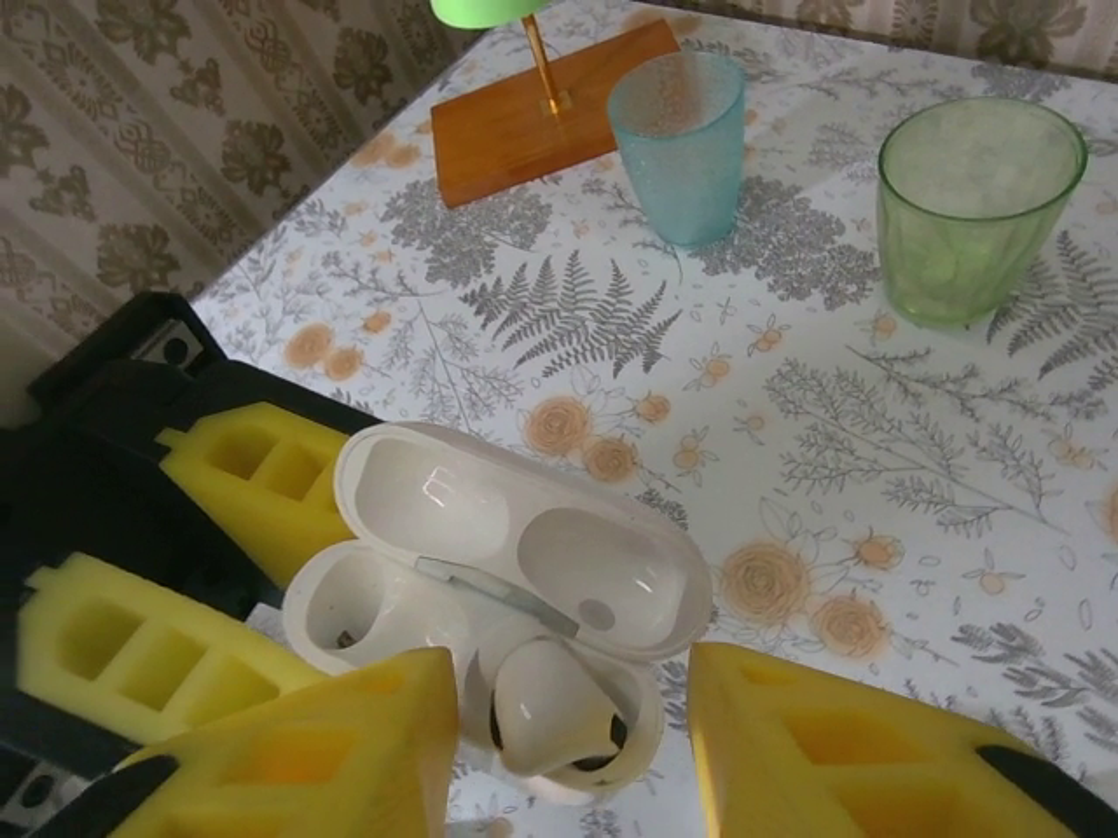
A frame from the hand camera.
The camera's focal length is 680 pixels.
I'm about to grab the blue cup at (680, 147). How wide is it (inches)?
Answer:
2.8 inches.
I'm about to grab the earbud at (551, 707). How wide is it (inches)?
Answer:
0.6 inches.
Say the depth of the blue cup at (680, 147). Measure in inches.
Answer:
14.4 inches.
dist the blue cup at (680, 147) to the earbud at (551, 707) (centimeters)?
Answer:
33.8 centimeters.
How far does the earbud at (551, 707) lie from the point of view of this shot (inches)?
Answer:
3.6 inches.
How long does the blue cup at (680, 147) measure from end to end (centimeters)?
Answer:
11.2 centimeters.
